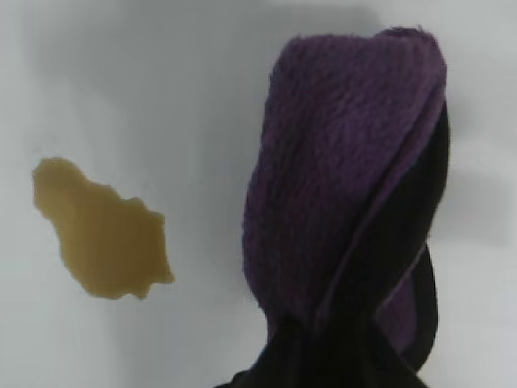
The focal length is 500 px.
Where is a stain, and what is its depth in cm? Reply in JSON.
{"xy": [103, 230], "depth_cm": 21.8}
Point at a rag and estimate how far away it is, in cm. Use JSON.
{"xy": [338, 196], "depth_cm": 11.6}
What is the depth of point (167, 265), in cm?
21.3
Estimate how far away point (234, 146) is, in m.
0.193
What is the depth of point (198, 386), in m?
0.224
